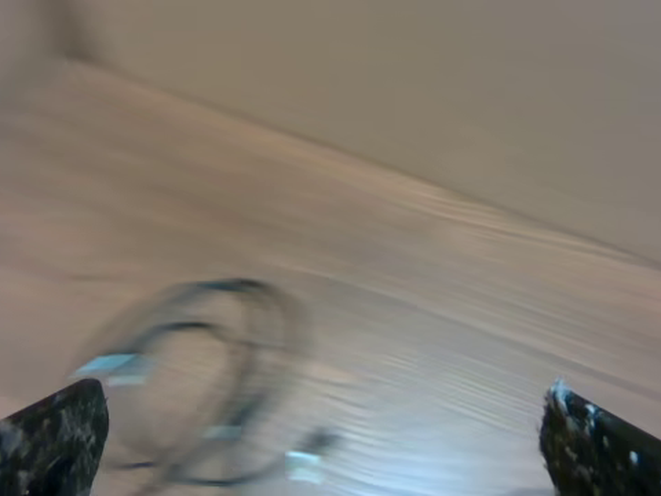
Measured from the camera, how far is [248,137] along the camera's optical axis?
0.540 metres

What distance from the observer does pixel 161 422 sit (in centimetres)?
36.2

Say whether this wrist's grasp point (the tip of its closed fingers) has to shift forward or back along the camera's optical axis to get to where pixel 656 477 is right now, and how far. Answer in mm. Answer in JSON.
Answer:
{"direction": "back", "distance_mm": 32}

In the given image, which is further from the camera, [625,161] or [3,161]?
[3,161]

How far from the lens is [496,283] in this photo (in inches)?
18.75

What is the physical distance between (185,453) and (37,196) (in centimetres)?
30.5

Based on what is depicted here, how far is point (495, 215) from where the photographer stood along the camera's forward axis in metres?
0.527

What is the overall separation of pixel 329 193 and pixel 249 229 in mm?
102

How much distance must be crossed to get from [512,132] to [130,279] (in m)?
0.401

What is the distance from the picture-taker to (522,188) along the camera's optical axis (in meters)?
0.497

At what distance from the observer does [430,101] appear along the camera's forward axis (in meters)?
0.450

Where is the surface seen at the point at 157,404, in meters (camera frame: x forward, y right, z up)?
(0.369, -0.143, -0.130)

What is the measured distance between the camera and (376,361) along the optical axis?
413 millimetres

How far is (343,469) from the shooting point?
36.2 cm

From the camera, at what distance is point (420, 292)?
45.8 centimetres

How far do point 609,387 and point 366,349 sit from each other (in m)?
0.241

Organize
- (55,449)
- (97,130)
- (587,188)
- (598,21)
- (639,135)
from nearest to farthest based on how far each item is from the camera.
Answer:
(55,449) < (598,21) < (639,135) < (587,188) < (97,130)

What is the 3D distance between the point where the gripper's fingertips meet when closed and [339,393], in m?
0.313

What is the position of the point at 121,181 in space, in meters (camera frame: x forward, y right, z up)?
(0.481, -0.225, 0.072)

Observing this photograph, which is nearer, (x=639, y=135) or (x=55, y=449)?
(x=55, y=449)

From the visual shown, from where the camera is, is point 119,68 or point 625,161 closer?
point 625,161

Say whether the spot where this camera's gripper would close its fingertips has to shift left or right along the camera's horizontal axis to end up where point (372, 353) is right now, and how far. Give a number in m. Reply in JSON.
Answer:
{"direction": "right", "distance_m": 0.040}

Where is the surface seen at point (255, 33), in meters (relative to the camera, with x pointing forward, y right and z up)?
(0.454, -0.076, 0.218)

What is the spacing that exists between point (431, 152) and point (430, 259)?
12.1 centimetres

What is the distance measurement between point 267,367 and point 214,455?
0.082 metres

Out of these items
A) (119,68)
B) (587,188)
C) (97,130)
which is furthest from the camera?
(119,68)

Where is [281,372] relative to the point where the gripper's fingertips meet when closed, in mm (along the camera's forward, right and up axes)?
(301, -42, -77)
